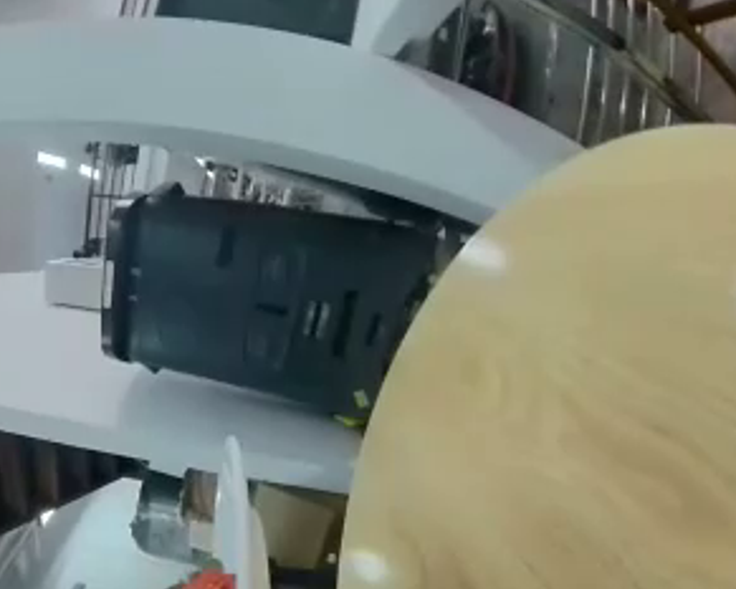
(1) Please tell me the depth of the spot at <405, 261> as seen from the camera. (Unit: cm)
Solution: Roughly 106.4cm from the viewpoint.
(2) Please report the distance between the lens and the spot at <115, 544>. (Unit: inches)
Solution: Around 106.3in.
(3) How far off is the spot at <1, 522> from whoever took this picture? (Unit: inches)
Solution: 53.9in from the camera.
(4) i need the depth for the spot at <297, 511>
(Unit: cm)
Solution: About 92.4cm.
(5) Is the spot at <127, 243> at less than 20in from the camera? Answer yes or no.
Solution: No.
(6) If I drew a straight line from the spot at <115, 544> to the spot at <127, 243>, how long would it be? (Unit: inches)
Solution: ~147.5in
